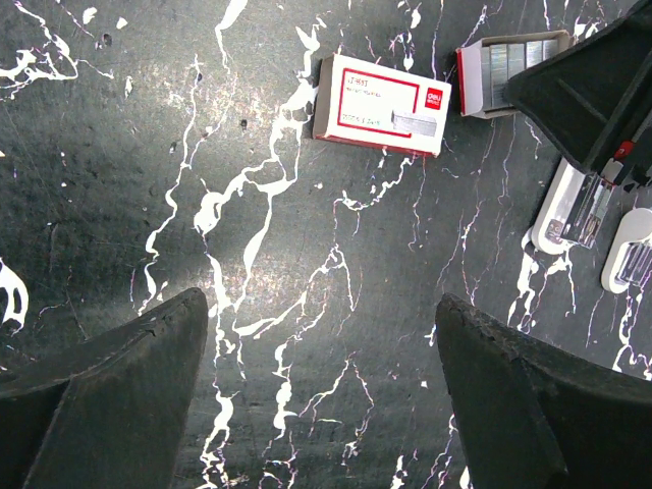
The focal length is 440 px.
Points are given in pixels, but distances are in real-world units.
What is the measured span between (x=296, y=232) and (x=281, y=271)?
2.2 centimetres

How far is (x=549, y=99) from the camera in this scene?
0.222m

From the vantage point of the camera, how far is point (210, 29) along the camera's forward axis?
19.3 cm

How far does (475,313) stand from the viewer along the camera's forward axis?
0.390 feet

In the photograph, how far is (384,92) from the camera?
0.216 metres

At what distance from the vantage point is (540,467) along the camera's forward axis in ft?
0.251

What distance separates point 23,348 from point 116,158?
92 millimetres

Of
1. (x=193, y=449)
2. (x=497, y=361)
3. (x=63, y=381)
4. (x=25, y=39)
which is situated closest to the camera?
(x=63, y=381)

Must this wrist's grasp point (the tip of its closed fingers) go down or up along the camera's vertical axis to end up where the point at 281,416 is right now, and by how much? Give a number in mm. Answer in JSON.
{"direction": "down", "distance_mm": 79}

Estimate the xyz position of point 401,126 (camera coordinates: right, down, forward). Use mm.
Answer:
(38, -59, 223)

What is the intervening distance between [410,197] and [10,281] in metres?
0.198

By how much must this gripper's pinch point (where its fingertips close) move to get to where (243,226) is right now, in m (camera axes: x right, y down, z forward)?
(-0.038, -0.028, 0.068)

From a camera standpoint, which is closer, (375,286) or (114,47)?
(114,47)

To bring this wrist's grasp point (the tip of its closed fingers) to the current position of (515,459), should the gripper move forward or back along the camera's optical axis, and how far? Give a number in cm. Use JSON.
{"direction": "back", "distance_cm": 6.3}

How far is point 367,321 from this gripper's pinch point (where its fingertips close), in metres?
0.116

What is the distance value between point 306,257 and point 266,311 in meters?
0.035

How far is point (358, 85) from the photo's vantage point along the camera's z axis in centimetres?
20.9

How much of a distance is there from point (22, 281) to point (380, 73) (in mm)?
185

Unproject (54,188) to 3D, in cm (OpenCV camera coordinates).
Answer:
(-11.2, -2.3, 18.1)

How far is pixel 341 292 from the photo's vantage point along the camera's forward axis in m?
0.248

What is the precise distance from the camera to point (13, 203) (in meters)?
0.177

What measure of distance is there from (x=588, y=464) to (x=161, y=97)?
19.4cm

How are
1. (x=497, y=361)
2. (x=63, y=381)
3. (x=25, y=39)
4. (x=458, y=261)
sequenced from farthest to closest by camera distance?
(x=458, y=261)
(x=25, y=39)
(x=497, y=361)
(x=63, y=381)

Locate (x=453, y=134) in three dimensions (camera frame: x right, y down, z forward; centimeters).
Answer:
(7.4, -6.4, 25.6)

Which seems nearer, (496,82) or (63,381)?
(63,381)

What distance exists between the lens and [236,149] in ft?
0.684

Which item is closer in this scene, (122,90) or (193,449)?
(122,90)
